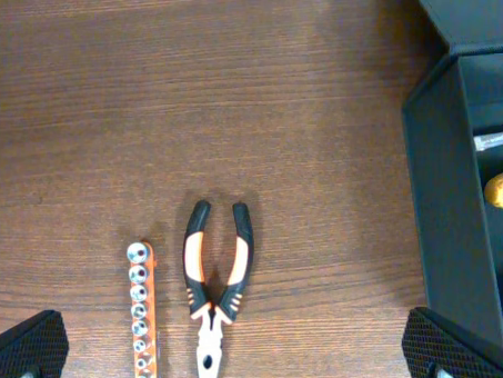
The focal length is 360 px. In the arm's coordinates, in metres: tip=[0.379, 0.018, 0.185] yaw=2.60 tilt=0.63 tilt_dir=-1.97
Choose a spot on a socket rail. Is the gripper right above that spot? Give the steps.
Socket rail: at (140, 317)
Going straight down, the gripper lands at: (260, 283)
Error right in the picture ≈ -0.090 m
Error up in the picture ≈ -0.025 m
Picture right, in the arm's axes = (cos(yaw), sin(yaw)) = (cos(2.60), sin(2.60)) = (-0.857, 0.516)
Picture up, in the arm's axes = (-sin(yaw), cos(yaw)) = (-0.516, -0.857)
Move = error right × picture right + error up × picture up = -0.090 × (-0.857, 0.516) + (-0.025) × (-0.516, -0.857) = (0.090, -0.025) m
Target = tip + move = (0.379, 0.018) + (0.090, -0.025) = (0.469, -0.007) m
Distance to move = √(0.090² + (-0.025)²) = 0.093 m
Lined up (within 0.02 m)? 0.093 ≥ 0.02, so no
